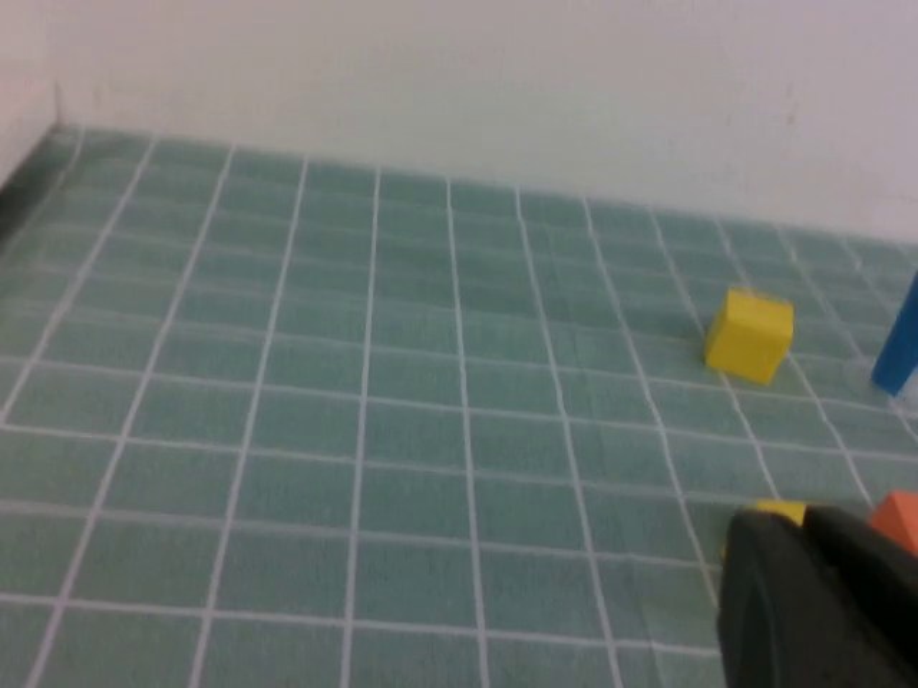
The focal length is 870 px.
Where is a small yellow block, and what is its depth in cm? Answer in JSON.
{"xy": [750, 336], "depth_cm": 46.9}
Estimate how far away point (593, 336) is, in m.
0.493
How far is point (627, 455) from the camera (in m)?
0.417
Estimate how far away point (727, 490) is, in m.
0.410
